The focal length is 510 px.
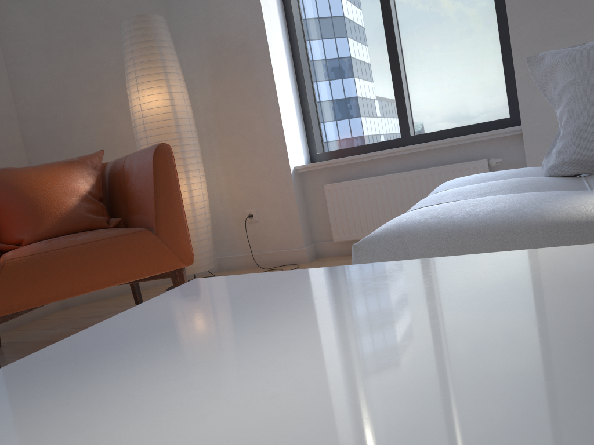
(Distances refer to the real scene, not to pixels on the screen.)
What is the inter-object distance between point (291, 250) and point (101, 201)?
1196 millimetres

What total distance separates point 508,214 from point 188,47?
8.96ft

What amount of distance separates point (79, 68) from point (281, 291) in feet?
9.82

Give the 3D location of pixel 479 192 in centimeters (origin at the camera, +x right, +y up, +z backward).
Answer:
(51, 9, -144)

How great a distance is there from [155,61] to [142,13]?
2.19ft

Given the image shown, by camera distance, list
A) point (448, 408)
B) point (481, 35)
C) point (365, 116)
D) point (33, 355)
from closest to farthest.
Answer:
point (448, 408), point (33, 355), point (481, 35), point (365, 116)

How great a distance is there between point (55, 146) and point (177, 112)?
0.85 metres

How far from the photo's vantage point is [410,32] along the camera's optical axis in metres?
3.17

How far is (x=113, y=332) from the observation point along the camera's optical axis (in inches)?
22.4

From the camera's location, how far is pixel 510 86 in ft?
9.47

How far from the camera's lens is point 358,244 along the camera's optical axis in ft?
3.67

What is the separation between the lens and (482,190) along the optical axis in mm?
1444

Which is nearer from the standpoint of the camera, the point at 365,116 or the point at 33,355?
the point at 33,355

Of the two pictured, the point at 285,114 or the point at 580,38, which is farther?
the point at 285,114

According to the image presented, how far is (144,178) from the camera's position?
2187 mm

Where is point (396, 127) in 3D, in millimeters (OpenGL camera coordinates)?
(638, 612, -3298)

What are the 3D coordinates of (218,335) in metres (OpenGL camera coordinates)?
(-0.07, -0.11, -0.49)

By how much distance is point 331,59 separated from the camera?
3395 millimetres

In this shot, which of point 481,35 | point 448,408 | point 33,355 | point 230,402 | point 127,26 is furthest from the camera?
point 481,35

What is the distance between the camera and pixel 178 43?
3.30 meters

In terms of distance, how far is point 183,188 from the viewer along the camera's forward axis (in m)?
2.84

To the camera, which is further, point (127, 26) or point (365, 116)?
point (365, 116)

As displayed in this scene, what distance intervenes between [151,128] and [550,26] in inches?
81.8
